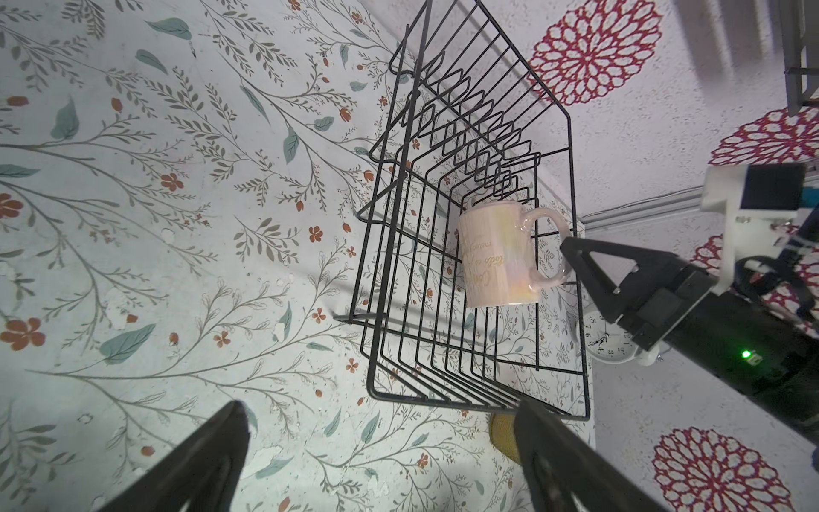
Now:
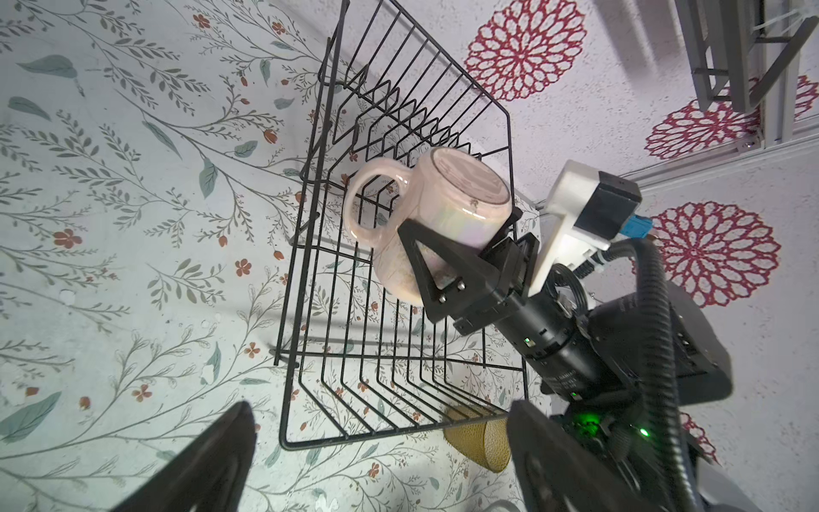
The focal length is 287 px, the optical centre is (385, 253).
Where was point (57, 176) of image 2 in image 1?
[169, 124]
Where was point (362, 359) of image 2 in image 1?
[419, 342]
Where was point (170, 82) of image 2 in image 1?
[265, 54]
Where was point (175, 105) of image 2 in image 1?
[268, 75]
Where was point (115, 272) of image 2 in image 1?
[208, 219]
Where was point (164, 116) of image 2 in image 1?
[258, 84]
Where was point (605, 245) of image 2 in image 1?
moved
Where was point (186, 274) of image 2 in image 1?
[267, 232]
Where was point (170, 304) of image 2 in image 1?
[252, 258]
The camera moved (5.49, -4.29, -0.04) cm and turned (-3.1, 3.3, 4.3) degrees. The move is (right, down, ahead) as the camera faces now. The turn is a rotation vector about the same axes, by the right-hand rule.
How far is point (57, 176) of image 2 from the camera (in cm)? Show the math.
In image 1: (169, 124)
Lens distortion: small
Corrected for the turn = (169, 124) rotated by (3.1, -3.3, -4.3) degrees = (125, 117)
Disparity in x = 125 - 57 = 68 px
Pixels from centre = 125 - 385 = -260 px
Depth = (focal length * move right - pixels from centre * move ahead) / disparity = (287 * 5.49 - (-260) * (-0.04)) / 68 = (1575.63 - 10.4) / 68 = 1565.23 / 68 = 23.0 cm
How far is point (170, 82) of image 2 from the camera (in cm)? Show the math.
In image 1: (265, 54)
Lens distortion: small, but non-square pixels can throw off triangulation
Estimated depth: about 28.6 cm
